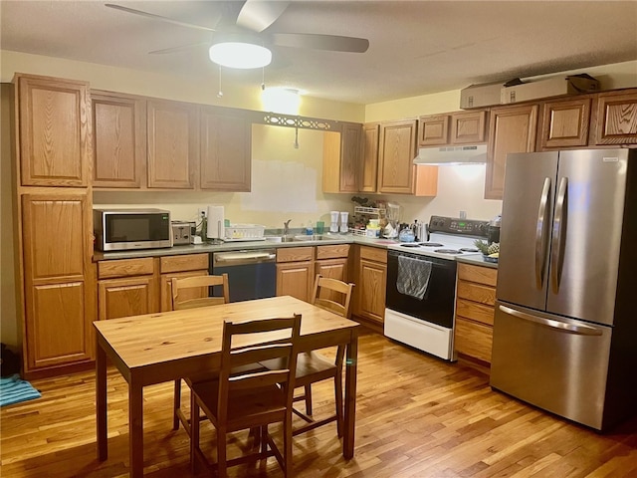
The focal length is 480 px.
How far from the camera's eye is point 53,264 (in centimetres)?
337

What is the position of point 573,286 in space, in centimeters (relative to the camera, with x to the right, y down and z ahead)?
(159, 29, 295)

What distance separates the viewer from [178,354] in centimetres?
201

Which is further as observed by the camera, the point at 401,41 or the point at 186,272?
the point at 186,272

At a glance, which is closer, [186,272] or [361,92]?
[186,272]

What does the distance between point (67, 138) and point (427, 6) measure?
8.35ft

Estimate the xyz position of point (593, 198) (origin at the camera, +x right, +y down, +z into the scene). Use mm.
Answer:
(1652, -242, 2852)

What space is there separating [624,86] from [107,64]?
3963 millimetres

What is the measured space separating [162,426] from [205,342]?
1.03 metres

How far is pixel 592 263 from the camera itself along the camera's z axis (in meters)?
2.86

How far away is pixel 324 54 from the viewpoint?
11.0 feet

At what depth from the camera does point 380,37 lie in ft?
9.58

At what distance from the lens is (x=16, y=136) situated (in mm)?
3195

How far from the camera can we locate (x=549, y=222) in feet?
9.96

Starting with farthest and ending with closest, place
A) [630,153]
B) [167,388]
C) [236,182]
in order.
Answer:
[236,182] > [167,388] > [630,153]

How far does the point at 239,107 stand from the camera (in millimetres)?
4645

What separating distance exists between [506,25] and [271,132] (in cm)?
276

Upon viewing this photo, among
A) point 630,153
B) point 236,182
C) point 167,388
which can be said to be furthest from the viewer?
point 236,182

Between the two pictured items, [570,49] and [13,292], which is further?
[13,292]

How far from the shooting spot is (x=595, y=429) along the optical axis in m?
2.93

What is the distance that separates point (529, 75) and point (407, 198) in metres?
1.78

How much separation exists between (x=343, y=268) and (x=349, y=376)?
7.80 ft

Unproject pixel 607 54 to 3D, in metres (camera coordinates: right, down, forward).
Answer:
(1.95, -1.25, 3.21)
